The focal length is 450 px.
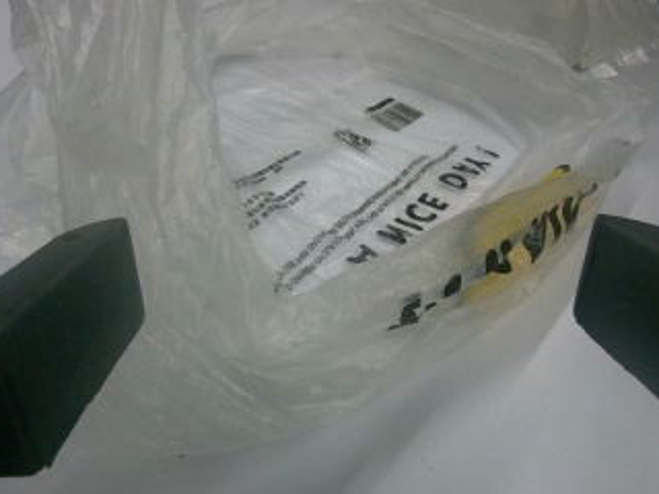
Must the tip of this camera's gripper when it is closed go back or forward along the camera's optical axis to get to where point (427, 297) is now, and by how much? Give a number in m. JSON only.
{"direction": "forward", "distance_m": 0.033}

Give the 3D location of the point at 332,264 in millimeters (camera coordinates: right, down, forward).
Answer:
(1, 7, 191)

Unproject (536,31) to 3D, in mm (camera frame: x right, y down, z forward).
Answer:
(140, -145, 300)

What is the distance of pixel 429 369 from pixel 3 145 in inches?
7.47

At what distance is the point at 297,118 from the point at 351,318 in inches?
6.57

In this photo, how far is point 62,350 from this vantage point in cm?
6.5

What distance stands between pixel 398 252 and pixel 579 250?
0.128 meters

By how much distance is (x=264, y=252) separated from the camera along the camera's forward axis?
0.622 feet

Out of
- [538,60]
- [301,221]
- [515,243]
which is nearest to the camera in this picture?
[515,243]

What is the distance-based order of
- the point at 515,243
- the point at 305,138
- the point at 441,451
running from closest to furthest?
1. the point at 441,451
2. the point at 515,243
3. the point at 305,138

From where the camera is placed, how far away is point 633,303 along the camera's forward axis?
77mm

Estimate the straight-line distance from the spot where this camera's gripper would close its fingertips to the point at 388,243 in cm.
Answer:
10.1

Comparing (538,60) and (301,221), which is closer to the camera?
(301,221)

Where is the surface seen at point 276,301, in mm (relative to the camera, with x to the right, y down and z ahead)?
(-16, 17, 139)

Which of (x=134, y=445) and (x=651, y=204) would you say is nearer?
(x=134, y=445)

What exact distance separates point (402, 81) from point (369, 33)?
4.7cm

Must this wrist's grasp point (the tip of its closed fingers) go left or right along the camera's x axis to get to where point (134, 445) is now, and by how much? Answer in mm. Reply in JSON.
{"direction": "left", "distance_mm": 63}

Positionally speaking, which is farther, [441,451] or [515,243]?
[515,243]

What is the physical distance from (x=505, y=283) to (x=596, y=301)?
83mm

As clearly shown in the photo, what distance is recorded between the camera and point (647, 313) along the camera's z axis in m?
0.075

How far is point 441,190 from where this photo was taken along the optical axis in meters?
0.240

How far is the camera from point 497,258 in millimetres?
161

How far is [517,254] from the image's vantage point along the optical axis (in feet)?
0.548

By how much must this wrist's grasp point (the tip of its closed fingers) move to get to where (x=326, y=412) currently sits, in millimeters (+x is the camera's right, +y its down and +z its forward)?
(-6, 50, 16)

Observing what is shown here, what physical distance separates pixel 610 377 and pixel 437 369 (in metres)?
0.072

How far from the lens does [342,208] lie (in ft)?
0.716

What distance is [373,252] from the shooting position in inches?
7.88
